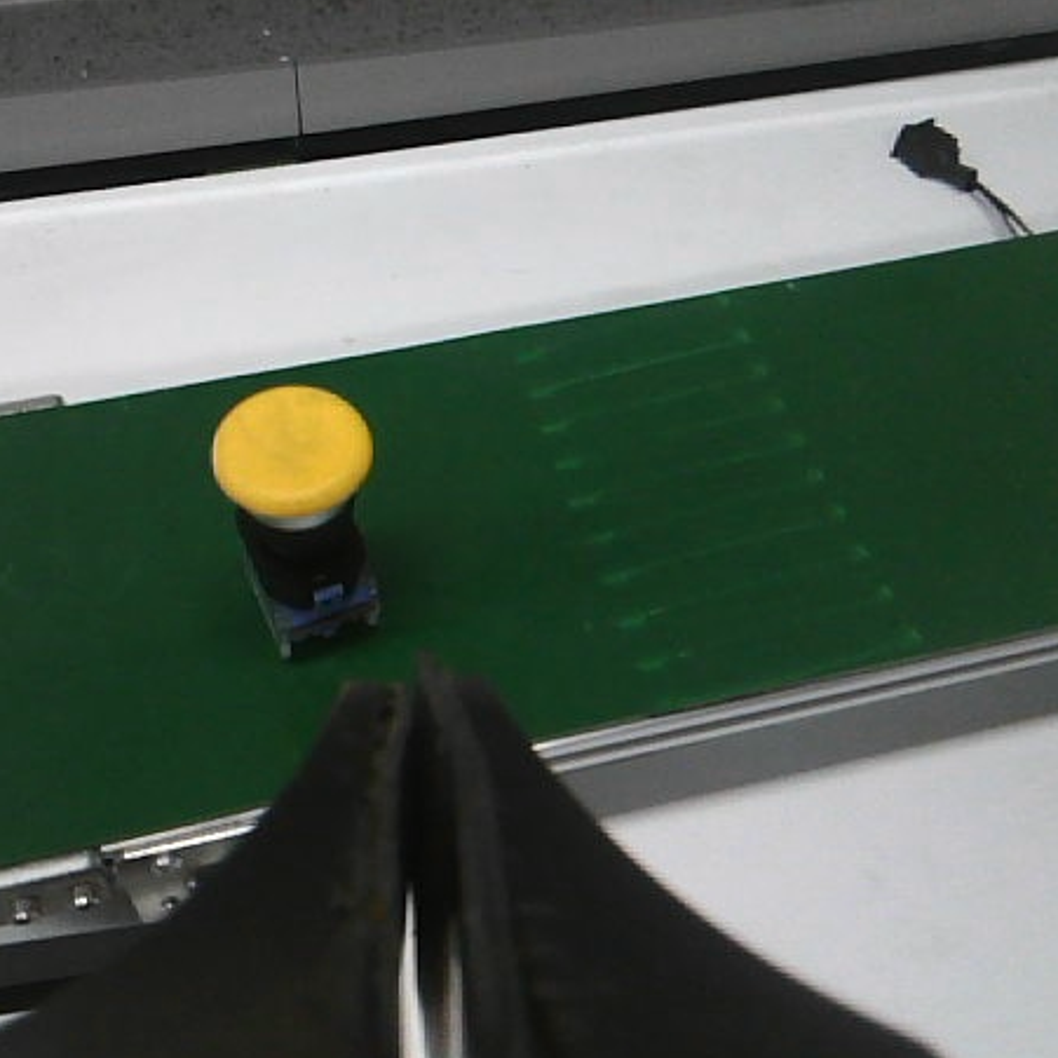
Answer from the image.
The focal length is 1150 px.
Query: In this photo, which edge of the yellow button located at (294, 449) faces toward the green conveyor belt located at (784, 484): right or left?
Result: Right
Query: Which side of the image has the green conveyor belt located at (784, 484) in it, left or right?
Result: Right
